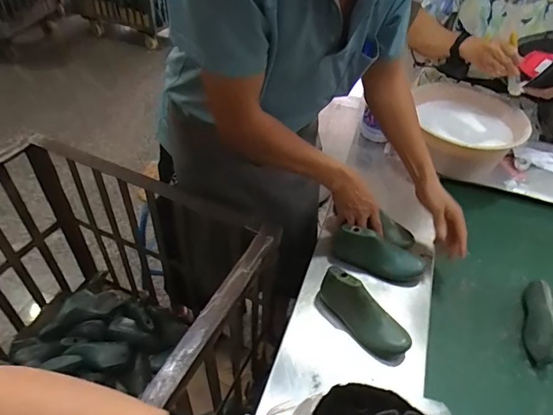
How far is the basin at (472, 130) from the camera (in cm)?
108.8
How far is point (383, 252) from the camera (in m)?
0.805
